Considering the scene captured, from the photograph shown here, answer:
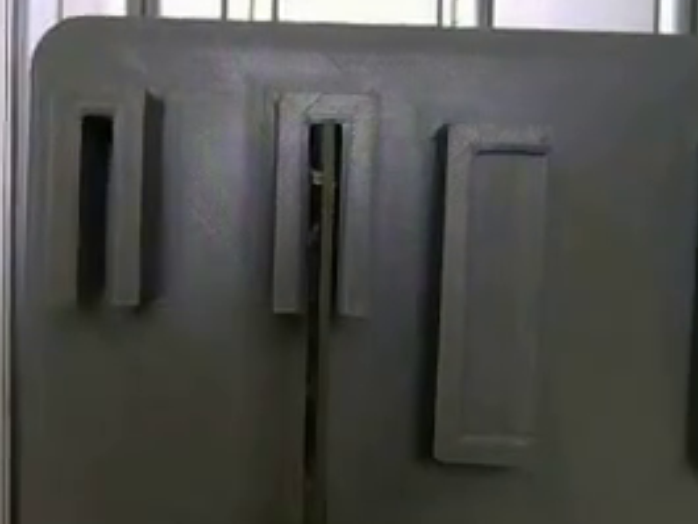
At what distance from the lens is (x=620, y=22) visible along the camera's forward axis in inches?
7.66

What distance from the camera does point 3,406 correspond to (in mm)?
189

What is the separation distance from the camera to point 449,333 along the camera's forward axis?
0.597ft

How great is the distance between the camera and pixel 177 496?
18.8cm

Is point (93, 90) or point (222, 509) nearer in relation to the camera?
point (93, 90)

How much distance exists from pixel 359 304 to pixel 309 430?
0.033m

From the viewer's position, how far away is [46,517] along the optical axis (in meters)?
0.187

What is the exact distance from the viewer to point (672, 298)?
0.192 metres

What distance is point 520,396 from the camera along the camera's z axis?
0.184m

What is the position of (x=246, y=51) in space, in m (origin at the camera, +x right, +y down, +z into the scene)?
(-0.019, -0.038, 0.184)

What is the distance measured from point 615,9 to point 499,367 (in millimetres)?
69

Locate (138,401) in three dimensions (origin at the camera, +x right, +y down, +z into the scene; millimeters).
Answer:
(-39, 25, 186)

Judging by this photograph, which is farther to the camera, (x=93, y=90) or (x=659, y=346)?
(x=659, y=346)

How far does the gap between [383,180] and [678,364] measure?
0.062 meters

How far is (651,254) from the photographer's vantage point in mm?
191

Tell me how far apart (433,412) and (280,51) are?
0.069 m
